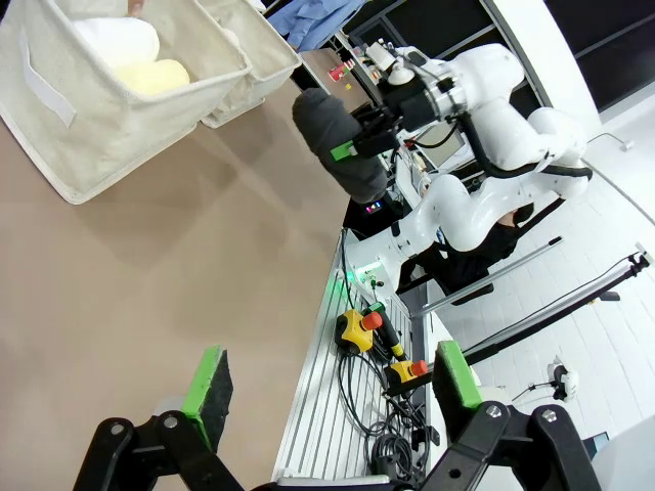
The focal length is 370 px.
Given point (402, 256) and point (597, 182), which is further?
point (597, 182)

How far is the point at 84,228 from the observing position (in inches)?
11.82

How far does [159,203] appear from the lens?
1.310 ft

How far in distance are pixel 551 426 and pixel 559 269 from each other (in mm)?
2963

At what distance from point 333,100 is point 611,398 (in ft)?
6.958

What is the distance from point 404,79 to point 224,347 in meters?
0.441

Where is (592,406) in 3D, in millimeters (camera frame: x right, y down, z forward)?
(1483, 864, 1563)

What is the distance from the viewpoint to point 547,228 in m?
2.882

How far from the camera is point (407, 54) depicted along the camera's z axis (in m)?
0.511

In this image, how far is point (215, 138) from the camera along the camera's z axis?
55.9cm

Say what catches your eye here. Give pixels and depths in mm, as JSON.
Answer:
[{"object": "pale yellow towel", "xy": [154, 76], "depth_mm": 376}]

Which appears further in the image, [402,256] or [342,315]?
[402,256]

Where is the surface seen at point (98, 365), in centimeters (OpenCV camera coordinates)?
(-18.8, 9.4, 25.6)

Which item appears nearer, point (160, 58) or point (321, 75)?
point (160, 58)

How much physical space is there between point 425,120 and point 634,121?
425.0 cm

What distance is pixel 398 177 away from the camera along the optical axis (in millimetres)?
2177

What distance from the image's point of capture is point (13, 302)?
0.700 ft

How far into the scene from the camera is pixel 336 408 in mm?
712
